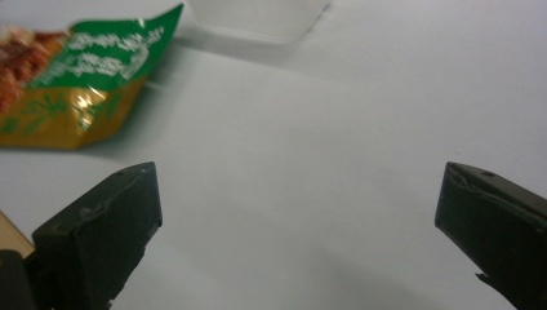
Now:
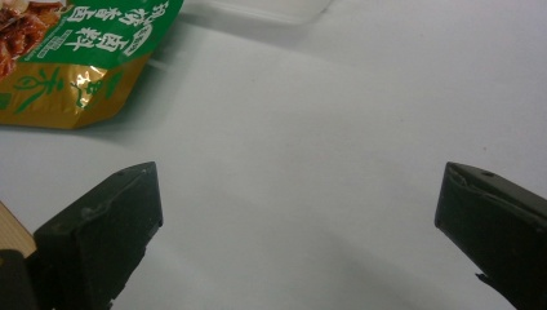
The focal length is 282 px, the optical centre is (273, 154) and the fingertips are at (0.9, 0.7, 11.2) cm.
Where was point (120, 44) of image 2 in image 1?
[120, 69]
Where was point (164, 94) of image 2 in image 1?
[160, 113]
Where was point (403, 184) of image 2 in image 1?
[395, 190]
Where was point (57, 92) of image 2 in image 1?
[61, 115]
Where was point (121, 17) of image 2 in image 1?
[121, 43]
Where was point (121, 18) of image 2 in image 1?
[121, 44]
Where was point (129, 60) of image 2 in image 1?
[128, 82]
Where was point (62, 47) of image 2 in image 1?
[66, 73]
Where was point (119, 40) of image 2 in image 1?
[118, 65]
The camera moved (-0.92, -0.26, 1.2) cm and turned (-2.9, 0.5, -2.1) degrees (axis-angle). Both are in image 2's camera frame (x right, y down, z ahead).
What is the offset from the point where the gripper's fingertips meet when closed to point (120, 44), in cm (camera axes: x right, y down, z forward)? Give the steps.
Same point in image 1: (120, 69)
Lens distortion: small
Corrected for the turn = (120, 69) rotated by (2.9, -0.5, 2.1) degrees = (118, 47)
Shift in y = 47 − 44 = 3 px, too small to triangulate
Estimated depth ≈ 23.6 cm
Right of the camera = (x − centre x) × depth / focal length = (120 − 273) × 23.6 / 282 = -12.8 cm
Down from the camera = (y − centre y) × depth / focal length = (44 − 154) × 23.6 / 282 = -9.2 cm
Offset = (right, down, depth) − fingertips = (-12.8, -9.2, 23.6) − (0.9, 0.7, 11.2) = (-13.7, -9.9, 12.4) cm
Between the fingers? no
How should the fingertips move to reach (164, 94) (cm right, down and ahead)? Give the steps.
Same point in image 1: (160, 113)
Lens distortion: small
Corrected for the turn = (160, 113) rotated by (2.9, -0.5, 2.1) degrees = (158, 94)
Shift in x = 158 − 164 = -6 px, too small to triangulate
Estimated depth ≈ 21.1 cm
Right of the camera = (x − centre x) × depth / focal length = (164 − 273) × 21.1 / 282 = -8.2 cm
Down from the camera = (y − centre y) × depth / focal length = (94 − 154) × 21.1 / 282 = -4.5 cm
Offset = (right, down, depth) − fingertips = (-8.2, -4.5, 21.1) − (0.9, 0.7, 11.2) = (-9.1, -5.2, 9.9) cm
Between the fingers? no
